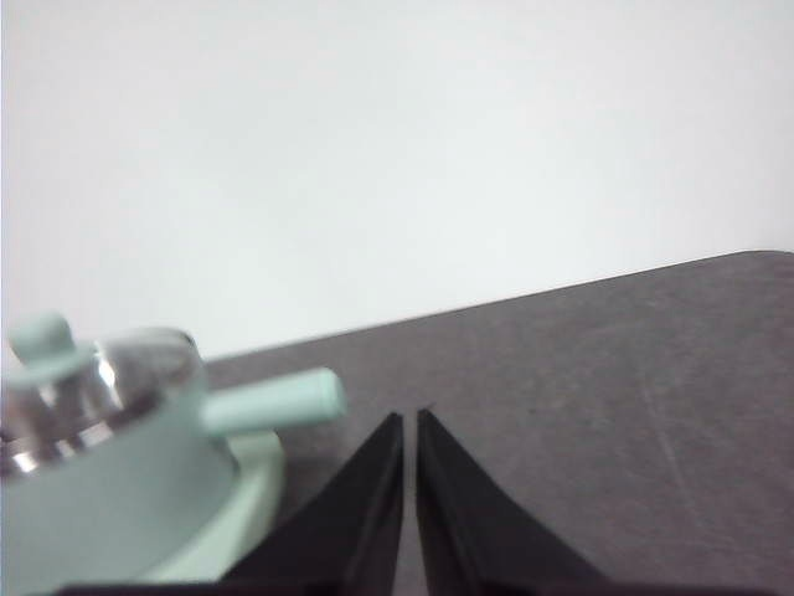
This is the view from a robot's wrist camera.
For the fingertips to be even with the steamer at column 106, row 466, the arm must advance 13 cm.
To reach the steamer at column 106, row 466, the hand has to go left.
